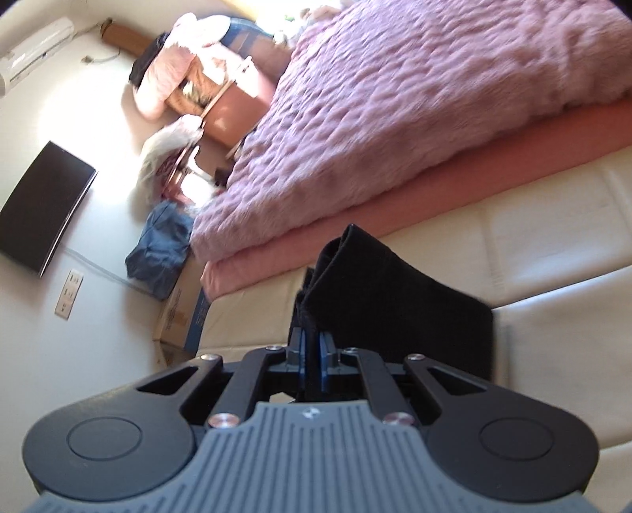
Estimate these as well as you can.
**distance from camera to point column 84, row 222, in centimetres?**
I'd say 125.8 cm.

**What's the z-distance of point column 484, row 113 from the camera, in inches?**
About 12.5 in.

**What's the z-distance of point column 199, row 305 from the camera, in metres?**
Its depth is about 1.469 m.

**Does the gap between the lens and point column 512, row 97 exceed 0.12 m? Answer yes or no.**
Yes.

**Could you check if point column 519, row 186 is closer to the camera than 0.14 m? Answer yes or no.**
No.

